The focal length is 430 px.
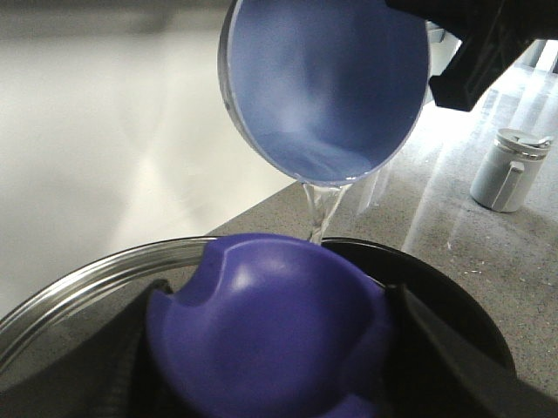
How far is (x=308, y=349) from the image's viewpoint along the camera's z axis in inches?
3.76

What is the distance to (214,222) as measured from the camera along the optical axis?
55.5 cm

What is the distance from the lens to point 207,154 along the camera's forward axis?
481 millimetres

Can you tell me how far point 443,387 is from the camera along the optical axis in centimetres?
7.5

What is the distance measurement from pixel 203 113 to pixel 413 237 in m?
0.358

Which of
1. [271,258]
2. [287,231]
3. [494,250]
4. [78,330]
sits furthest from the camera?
[494,250]

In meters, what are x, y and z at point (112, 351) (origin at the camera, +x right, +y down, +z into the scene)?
(-0.029, 0.028, 0.075)

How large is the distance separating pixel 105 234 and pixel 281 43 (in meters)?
0.244

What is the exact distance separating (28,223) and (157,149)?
127 millimetres

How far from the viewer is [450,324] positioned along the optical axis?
1.049 feet

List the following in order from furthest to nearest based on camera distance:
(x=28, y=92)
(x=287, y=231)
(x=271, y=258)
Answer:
(x=287, y=231) → (x=28, y=92) → (x=271, y=258)

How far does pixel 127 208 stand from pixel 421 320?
374 millimetres

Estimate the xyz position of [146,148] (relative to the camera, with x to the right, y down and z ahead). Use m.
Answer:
(-0.124, -0.040, 0.403)

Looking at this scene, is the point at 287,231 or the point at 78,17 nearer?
the point at 78,17

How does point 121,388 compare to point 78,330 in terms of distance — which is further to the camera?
point 78,330

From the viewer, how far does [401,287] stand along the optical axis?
0.098 meters

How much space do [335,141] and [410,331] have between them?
0.245 metres

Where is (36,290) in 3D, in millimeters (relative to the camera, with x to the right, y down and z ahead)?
(-211, 86, 376)

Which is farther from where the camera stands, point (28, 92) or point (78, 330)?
point (78, 330)

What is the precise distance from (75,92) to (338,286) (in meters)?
0.290

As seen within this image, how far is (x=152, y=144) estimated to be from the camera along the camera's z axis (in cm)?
40.6

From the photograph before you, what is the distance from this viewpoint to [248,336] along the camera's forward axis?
94 millimetres

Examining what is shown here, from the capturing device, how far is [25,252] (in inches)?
13.80
